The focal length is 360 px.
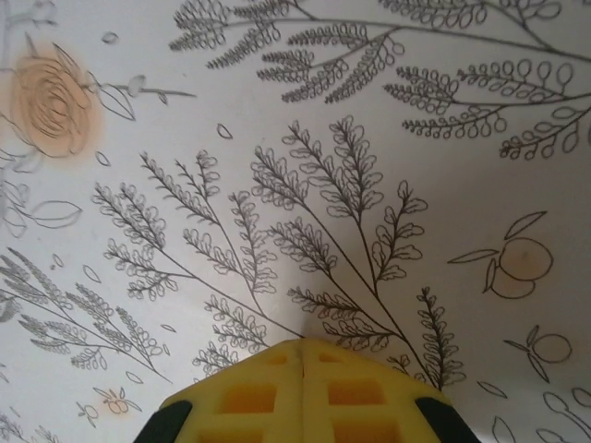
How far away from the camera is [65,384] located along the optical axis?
13.0cm

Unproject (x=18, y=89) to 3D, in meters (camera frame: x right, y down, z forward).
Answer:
(-0.077, -0.036, 0.098)

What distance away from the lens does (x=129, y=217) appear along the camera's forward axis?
98mm

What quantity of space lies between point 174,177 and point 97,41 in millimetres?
37

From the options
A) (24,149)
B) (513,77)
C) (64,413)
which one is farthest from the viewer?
(64,413)

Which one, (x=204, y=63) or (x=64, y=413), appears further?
(x=64, y=413)

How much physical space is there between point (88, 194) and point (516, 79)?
10.6cm

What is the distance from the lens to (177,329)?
10.5cm

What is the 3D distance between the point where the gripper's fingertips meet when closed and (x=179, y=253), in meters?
0.043

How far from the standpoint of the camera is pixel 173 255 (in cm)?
9.7

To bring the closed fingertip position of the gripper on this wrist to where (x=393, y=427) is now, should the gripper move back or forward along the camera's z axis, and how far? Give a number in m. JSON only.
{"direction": "back", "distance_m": 0.035}

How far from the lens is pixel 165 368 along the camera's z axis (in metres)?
0.111

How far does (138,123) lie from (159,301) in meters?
0.050

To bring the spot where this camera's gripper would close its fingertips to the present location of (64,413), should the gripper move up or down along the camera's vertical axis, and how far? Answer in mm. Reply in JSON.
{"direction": "down", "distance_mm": 37}

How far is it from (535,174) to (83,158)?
0.354 ft

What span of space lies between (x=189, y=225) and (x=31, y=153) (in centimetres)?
5.4

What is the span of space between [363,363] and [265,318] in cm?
2.9

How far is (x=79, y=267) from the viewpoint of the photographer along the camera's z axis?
11.0cm

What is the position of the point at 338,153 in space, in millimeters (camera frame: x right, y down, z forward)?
(8, -14, 76)

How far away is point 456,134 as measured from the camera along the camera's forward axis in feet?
0.225

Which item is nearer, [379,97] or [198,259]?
[379,97]

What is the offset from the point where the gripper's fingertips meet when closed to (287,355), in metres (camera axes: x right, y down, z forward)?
(-0.004, -0.005, -0.012)

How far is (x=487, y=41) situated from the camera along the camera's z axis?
0.063 m

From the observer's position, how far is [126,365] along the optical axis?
116 millimetres

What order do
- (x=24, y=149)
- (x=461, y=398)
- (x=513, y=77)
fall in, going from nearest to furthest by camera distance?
(x=513, y=77) → (x=461, y=398) → (x=24, y=149)

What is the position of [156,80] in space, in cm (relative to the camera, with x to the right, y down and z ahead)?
(-3.3, -3.3, 8.4)

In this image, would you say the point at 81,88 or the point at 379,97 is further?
the point at 81,88
